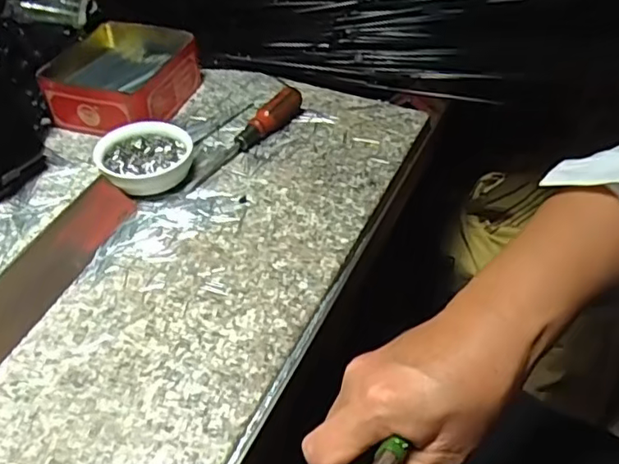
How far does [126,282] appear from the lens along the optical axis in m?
0.384

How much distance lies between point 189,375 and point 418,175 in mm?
311

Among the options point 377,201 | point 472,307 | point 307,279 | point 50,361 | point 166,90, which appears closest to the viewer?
point 472,307

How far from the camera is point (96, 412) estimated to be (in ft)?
1.031

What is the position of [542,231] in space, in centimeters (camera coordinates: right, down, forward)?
(13.1, 0.0, 32.9)

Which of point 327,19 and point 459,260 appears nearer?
point 327,19

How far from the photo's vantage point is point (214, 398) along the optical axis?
0.322 metres

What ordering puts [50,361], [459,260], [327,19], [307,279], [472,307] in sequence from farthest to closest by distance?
1. [459,260]
2. [327,19]
3. [307,279]
4. [50,361]
5. [472,307]

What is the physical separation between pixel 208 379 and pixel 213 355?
0.016m

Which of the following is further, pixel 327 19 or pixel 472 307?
pixel 327 19

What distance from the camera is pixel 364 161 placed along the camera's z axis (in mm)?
487

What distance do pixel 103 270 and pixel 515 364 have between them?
0.265 meters

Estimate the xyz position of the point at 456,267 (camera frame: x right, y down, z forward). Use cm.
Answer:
(18.7, 4.5, 74.0)

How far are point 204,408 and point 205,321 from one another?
61 millimetres

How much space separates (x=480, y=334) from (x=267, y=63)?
40.1cm

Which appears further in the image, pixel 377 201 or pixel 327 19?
pixel 327 19

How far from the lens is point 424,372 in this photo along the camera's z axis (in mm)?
274

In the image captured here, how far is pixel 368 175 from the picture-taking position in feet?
1.549

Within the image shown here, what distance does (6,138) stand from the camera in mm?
433

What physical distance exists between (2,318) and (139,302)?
3.11 inches

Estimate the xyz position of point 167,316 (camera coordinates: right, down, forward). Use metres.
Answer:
(-0.088, 0.053, 0.364)

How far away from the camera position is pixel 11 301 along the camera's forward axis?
14.04 inches

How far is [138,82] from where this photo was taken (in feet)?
1.756
